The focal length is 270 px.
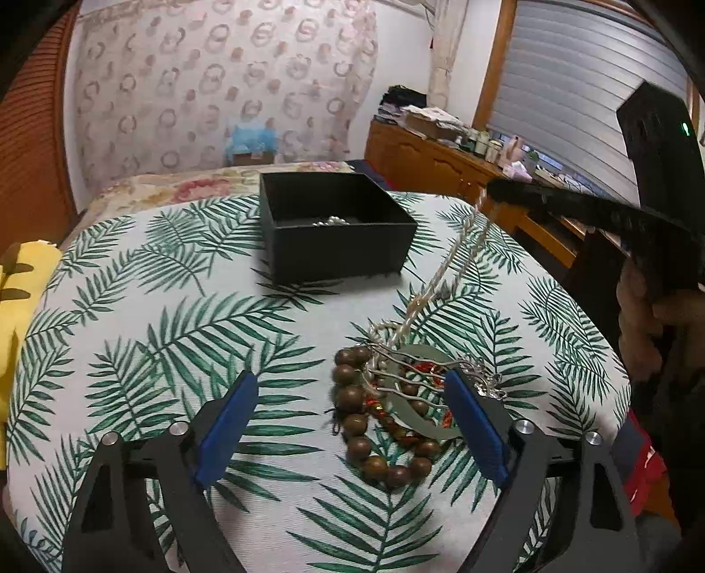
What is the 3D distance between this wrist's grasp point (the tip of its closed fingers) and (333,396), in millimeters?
45

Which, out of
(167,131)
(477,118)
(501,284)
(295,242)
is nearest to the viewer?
(295,242)

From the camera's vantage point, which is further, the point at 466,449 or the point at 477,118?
the point at 477,118

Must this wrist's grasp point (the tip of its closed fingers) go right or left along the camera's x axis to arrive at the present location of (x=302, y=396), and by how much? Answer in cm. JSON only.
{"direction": "left", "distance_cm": 3.1}

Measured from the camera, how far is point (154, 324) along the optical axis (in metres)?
0.17

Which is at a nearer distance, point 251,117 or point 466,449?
point 466,449

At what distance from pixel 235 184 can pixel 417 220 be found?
38.40 inches

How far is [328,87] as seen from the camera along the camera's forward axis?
5.232 ft

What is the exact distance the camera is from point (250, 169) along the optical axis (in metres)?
1.16

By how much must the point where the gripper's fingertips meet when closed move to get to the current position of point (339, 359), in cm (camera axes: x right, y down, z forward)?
(-0.7, 0.3, 3.7)

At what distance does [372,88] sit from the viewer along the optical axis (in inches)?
68.27

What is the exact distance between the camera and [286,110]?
162.9 centimetres

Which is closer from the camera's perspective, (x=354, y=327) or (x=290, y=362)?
(x=290, y=362)

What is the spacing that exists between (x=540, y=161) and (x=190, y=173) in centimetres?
206.1

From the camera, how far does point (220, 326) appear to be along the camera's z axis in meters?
0.18

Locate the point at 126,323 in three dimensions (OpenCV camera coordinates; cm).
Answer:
(-18.4, 1.9, 16.3)

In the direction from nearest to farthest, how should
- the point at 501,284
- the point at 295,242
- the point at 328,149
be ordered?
the point at 295,242, the point at 501,284, the point at 328,149

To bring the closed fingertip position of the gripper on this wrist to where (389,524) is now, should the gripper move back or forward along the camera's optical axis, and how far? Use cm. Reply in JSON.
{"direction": "back", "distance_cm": 2.2}

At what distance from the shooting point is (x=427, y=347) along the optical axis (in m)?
0.17

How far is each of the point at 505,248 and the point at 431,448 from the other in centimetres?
35.5

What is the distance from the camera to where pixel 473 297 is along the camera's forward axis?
0.27 metres

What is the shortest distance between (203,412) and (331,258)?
0.17m

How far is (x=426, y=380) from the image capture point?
0.16 meters

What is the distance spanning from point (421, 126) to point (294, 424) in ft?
6.38

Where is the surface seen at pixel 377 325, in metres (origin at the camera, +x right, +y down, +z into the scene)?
(0.020, 0.020, 0.213)

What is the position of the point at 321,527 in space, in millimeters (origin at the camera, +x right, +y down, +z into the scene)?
(-16, 118, 103)

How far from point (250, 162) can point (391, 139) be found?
107.0cm
